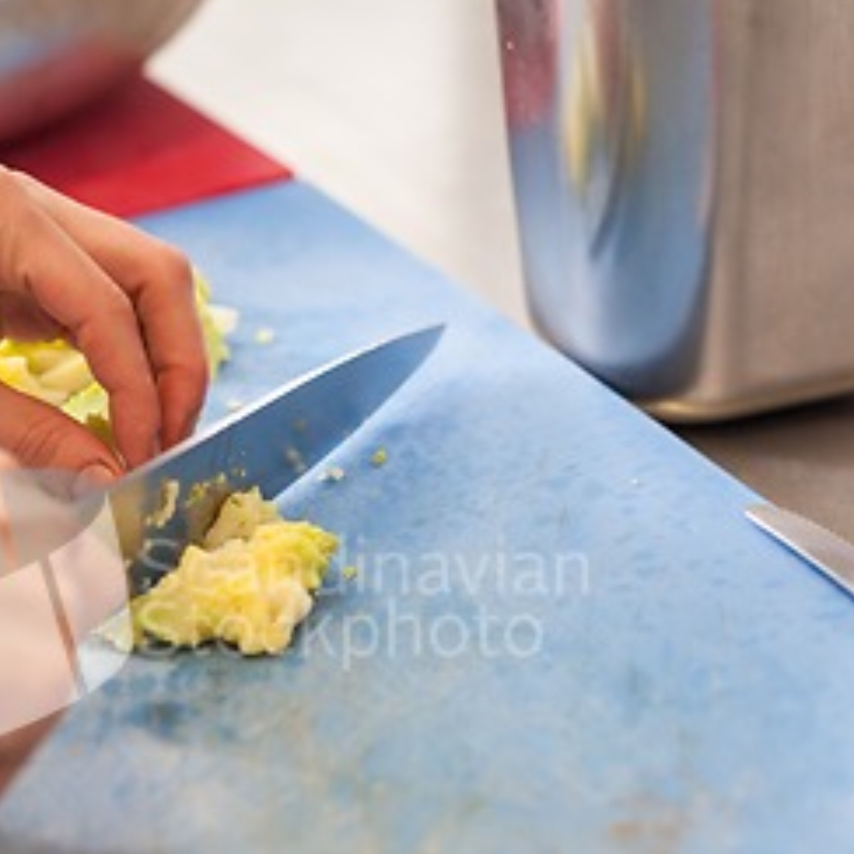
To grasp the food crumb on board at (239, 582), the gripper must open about 5.9 centimeters.
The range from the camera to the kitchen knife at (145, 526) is 100.5 centimeters.
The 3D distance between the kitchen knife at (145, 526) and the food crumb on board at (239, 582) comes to 3.6 centimeters.
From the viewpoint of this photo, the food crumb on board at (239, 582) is 99.8 centimeters away.
